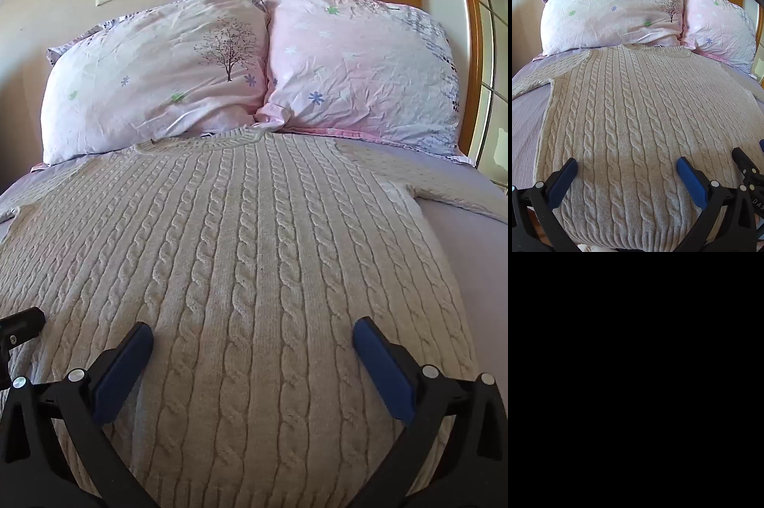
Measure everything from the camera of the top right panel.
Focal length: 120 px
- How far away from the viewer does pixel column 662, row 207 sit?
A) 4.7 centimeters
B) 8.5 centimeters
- B) 8.5 centimeters
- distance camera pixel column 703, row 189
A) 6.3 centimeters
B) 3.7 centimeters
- A) 6.3 centimeters
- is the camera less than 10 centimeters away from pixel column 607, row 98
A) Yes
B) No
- B) No
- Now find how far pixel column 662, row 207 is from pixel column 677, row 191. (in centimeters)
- 2.0 centimeters
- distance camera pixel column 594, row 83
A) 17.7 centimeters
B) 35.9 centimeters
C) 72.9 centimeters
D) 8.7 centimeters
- A) 17.7 centimeters
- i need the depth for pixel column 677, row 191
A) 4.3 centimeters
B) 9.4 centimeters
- B) 9.4 centimeters
